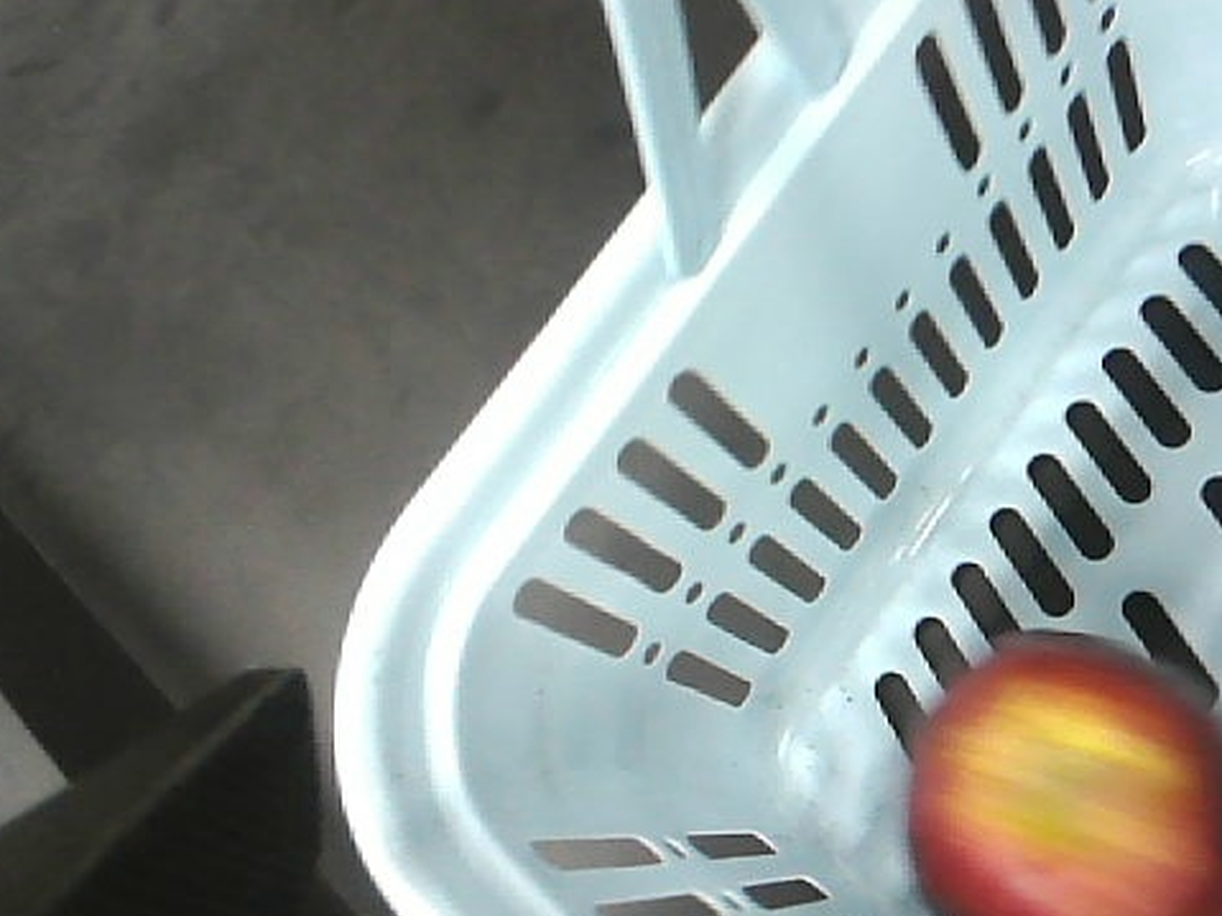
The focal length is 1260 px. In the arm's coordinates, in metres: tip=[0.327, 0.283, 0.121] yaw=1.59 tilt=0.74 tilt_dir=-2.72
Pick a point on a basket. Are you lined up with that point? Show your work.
Basket: at (1111, 269)
Going straight down, the gripper lands at: (1004, 813)
Offset right in the picture ≈ 0.025 m
Offset up in the picture ≈ 0.145 m
Picture right, in the arm's axes = (cos(yaw), sin(yaw)) = (cos(1.59), sin(1.59)) = (-0.019, 1.000)
Picture up, in the arm's axes = (-sin(yaw), cos(yaw)) = (-1.000, -0.019)
Move = offset right × picture right + offset up × picture up = 0.025 × (-0.019, 1.000) + 0.145 × (-1.000, -0.019) = (-0.145, 0.022) m
Target = tip + move = (0.327, 0.283) + (-0.145, 0.022) = (0.182, 0.305) m
Distance to move = √((-0.145)² + 0.022²) = 0.147 m
Lined up (within 0.02 m)? 0.147 ≥ 0.02, so no
